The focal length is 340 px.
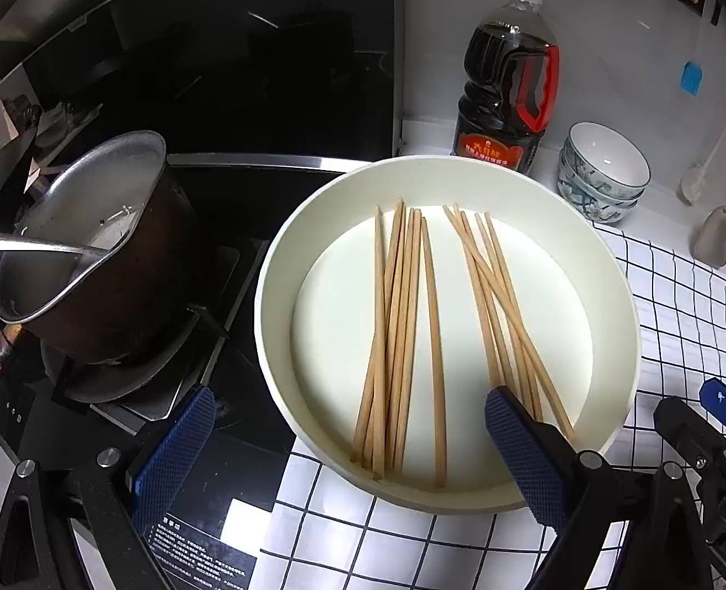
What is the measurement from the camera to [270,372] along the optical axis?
19.0 cm

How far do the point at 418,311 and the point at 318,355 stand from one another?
0.088 metres

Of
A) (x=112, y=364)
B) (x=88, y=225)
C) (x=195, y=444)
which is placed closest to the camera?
(x=195, y=444)

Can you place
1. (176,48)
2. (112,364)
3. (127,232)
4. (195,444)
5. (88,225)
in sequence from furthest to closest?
(176,48) → (88,225) → (112,364) → (127,232) → (195,444)

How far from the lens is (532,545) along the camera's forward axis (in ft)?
0.615

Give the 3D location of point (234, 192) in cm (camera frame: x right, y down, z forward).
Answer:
(-16.5, -13.3, 40.1)

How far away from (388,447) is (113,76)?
604 mm

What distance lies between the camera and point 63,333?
0.162m

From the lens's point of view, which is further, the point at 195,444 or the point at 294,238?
the point at 294,238

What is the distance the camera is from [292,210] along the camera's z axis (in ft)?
1.241

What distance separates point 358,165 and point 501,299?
0.796 ft

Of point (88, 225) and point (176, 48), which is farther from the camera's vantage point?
point (176, 48)

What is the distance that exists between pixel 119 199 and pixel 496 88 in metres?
0.394

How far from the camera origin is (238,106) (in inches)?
14.36

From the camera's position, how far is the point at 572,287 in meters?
0.284

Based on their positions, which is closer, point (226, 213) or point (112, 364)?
point (112, 364)

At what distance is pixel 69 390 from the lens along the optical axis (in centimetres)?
21.0

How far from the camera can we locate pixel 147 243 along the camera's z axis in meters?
0.182

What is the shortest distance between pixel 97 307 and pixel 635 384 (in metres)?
0.363

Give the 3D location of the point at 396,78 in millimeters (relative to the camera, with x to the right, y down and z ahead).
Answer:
(38, -234, 313)

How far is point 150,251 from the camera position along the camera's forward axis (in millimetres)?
187

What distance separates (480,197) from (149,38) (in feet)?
1.525

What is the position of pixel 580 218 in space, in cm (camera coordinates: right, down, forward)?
(19.8, -6.8, 25.8)
